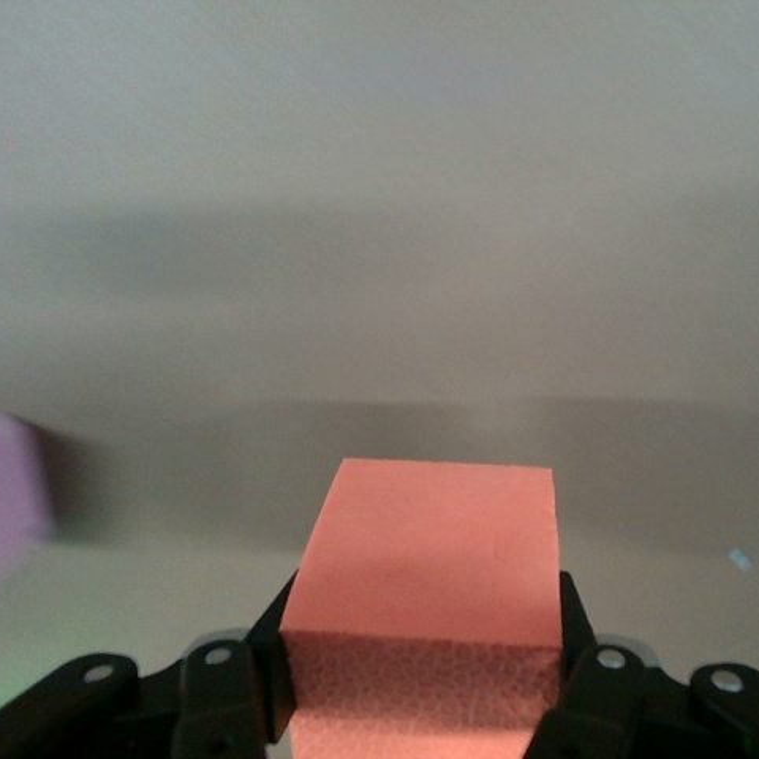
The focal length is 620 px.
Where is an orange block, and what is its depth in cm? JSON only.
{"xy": [422, 623], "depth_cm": 11.6}
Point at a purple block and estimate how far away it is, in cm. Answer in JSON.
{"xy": [3, 490], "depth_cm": 26.1}
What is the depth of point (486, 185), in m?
0.218
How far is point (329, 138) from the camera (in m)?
0.216
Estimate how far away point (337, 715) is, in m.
0.122
